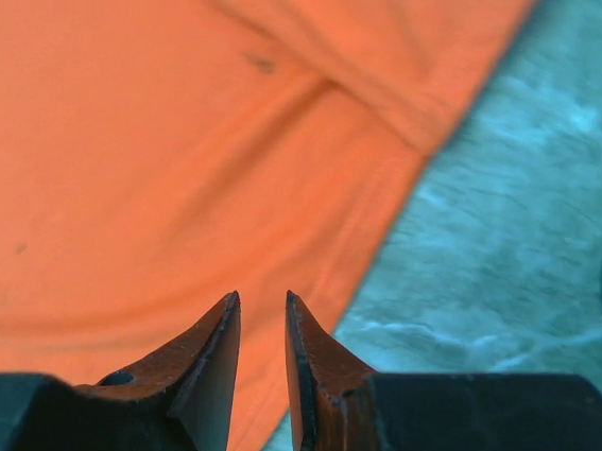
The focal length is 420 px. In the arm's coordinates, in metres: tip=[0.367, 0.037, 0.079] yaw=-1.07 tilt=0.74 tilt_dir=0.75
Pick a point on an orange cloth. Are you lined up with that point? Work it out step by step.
Orange cloth: pixel (143, 159)
Going straight down, the gripper lands at: (293, 269)
Offset right in the picture ≈ -0.083 m
Offset up in the picture ≈ 0.055 m
Picture right, in the arm's axes = (cos(yaw), sin(yaw)) = (cos(-1.07), sin(-1.07)) = (0.480, -0.877)
Picture up, in the arm's axes = (-sin(yaw), cos(yaw)) = (0.877, 0.480)
Move = offset right × picture right + offset up × picture up = -0.083 × (0.480, -0.877) + 0.055 × (0.877, 0.480) = (0.008, 0.099) m
Target = tip + move = (0.367, 0.037) + (0.008, 0.099) = (0.375, 0.136) m
Length of the move = √(0.008² + 0.099²) = 0.099 m
Lined up (within 0.02 m)? 0.099 ≥ 0.02, so no
